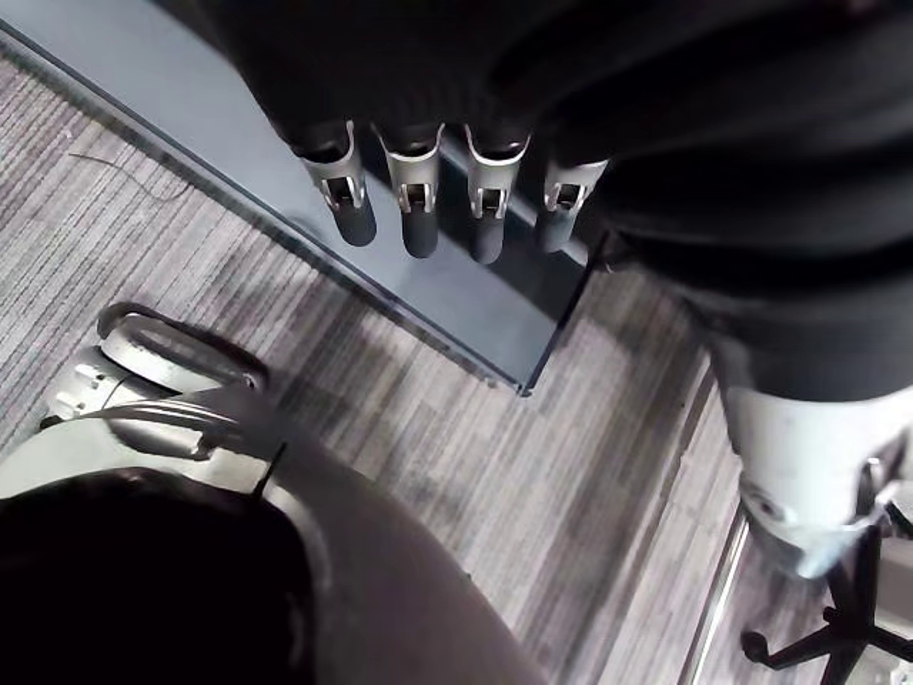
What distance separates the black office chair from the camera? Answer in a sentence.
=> The camera is separated from the black office chair by 94 cm.
